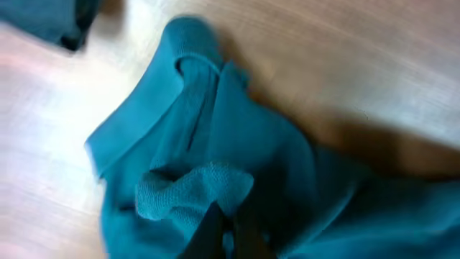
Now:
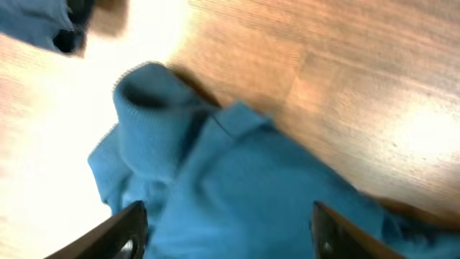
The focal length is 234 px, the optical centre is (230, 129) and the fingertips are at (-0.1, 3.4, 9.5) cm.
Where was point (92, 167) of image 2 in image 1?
[91, 148]
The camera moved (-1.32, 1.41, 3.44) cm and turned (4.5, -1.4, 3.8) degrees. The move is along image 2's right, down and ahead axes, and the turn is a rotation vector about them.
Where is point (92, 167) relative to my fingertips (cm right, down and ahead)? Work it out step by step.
Match in image 1: (91, 148)
Lens distortion: small
With the camera's turn undone = (91, 148) rotated by (-4.5, 1.4, -3.8) degrees = (99, 175)
Disparity in y = 175 − 167 = 8 px, too small to triangulate
Estimated depth ≈ 18.9 cm
Right of the camera ≈ -11.3 cm
Down from the camera ≈ 3.1 cm
Offset = (right, down, depth) − fingertips = (-11.3, 3.1, 18.9) − (-0.1, 3.4, 9.5) = (-11.2, -0.3, 9.4) cm
Would the fingertips close on that exact spot? no
